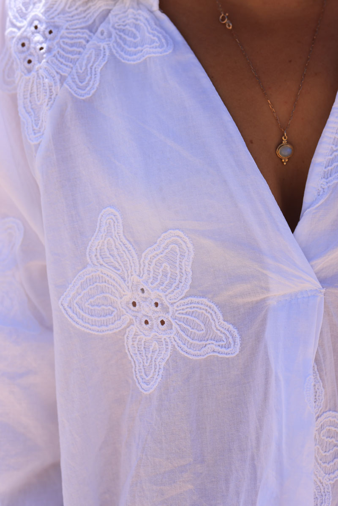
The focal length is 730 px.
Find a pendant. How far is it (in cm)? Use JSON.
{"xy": [284, 149], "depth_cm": 41.6}
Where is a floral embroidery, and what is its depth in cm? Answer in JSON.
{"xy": [146, 300], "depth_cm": 38.4}
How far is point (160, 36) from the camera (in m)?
0.41
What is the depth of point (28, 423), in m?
0.41
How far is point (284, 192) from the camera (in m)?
0.41
